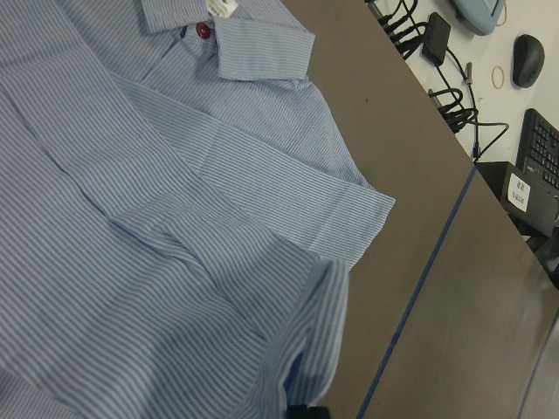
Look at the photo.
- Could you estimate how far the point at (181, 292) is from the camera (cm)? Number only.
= 25.1
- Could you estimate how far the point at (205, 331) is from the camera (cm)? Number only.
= 24.1
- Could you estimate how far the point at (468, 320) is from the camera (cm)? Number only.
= 58.7
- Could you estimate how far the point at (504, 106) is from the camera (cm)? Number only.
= 81.2
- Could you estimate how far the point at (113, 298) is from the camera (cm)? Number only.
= 23.5
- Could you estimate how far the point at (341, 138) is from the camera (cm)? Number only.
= 42.1
